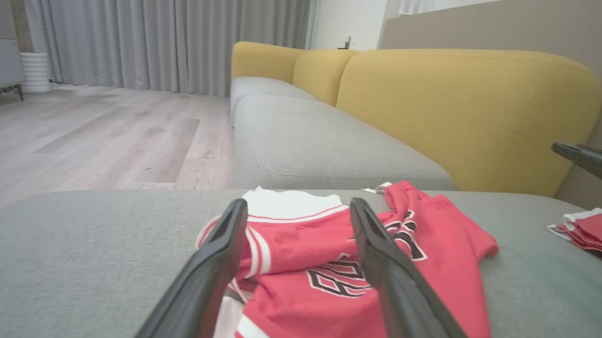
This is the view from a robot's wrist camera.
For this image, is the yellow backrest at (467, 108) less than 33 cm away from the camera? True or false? false
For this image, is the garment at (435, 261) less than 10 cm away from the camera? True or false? false
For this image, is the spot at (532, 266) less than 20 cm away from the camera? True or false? false
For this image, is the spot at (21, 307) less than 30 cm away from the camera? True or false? true
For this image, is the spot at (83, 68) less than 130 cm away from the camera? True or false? false
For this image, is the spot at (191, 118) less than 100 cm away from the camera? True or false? false
